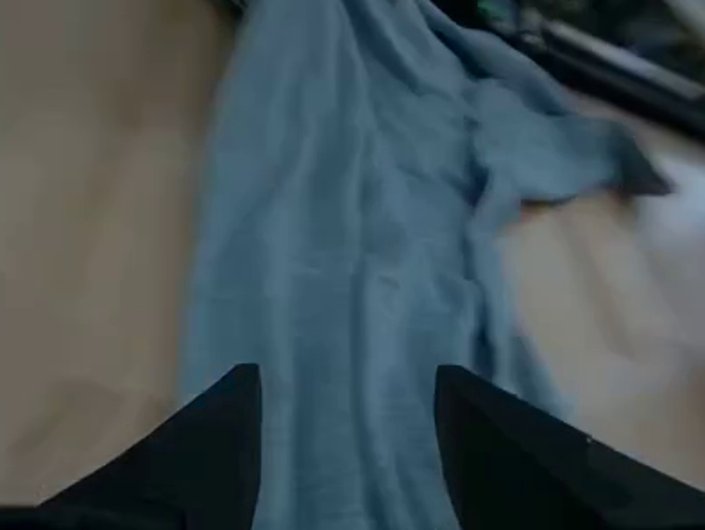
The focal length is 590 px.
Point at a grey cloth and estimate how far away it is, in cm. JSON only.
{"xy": [392, 128], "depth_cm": 32.4}
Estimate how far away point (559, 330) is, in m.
0.291
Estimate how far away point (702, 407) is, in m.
0.291
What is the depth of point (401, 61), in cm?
34.0
